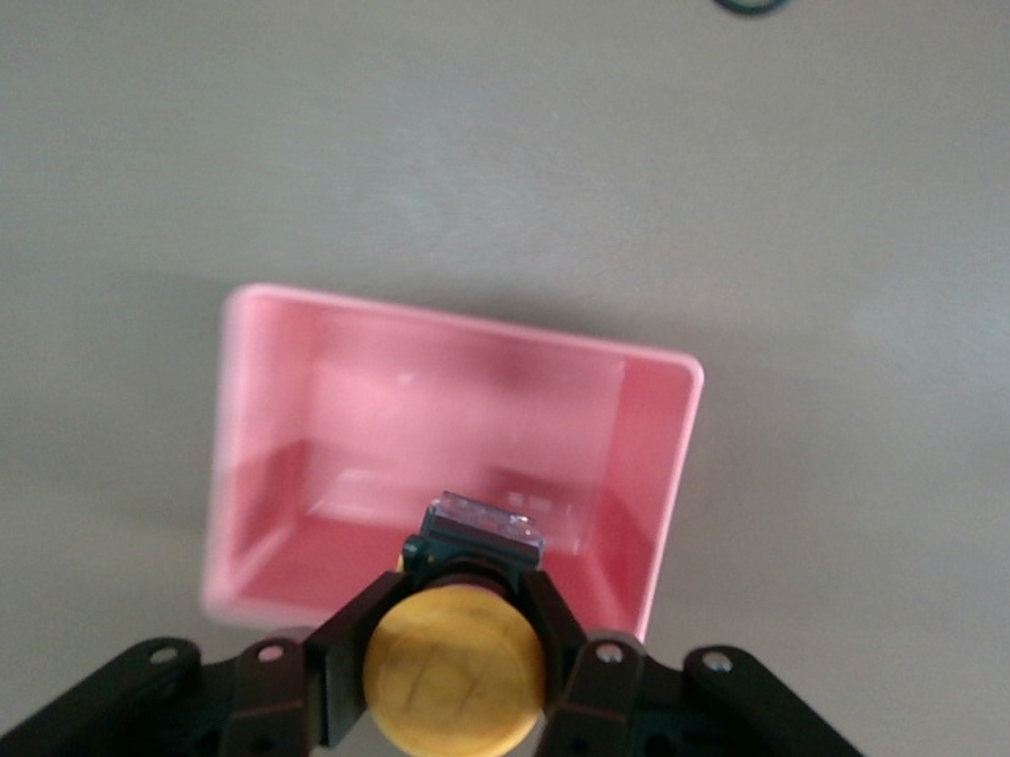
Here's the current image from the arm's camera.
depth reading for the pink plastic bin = 257 mm
